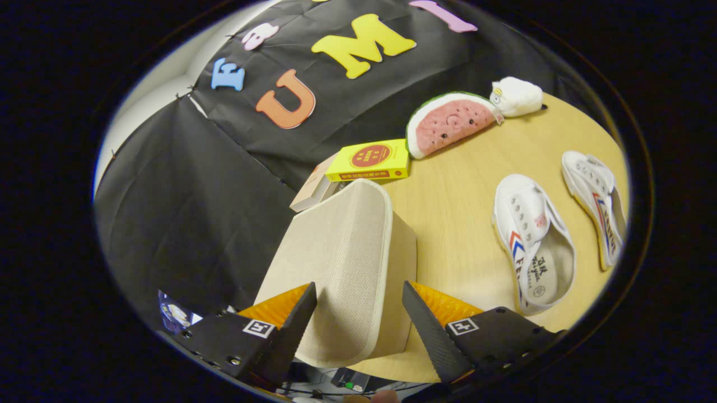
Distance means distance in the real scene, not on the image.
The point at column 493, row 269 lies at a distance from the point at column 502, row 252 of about 3.0 centimeters.
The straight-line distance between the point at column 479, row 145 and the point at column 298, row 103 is 76.9 centimeters.
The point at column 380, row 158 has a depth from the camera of 52.1 centimeters.
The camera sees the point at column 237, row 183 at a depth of 82.4 centimeters.
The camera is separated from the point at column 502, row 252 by 18.8 centimeters.
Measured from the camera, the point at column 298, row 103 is 67.5 centimeters away.
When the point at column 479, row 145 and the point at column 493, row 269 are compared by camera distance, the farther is the point at column 479, row 145.
